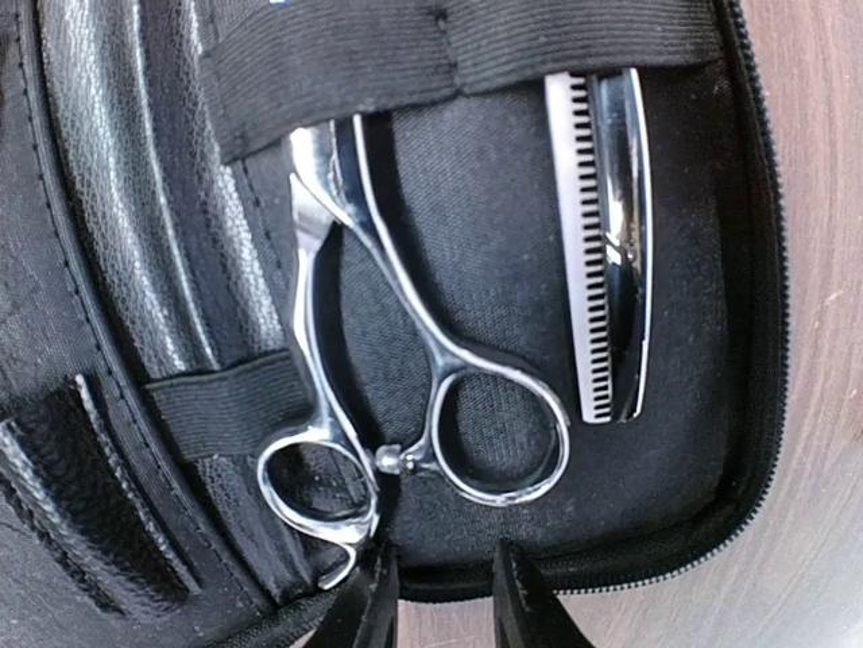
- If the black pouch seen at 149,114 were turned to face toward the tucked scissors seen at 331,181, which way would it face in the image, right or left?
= right
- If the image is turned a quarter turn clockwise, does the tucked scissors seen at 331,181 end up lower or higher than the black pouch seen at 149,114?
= lower
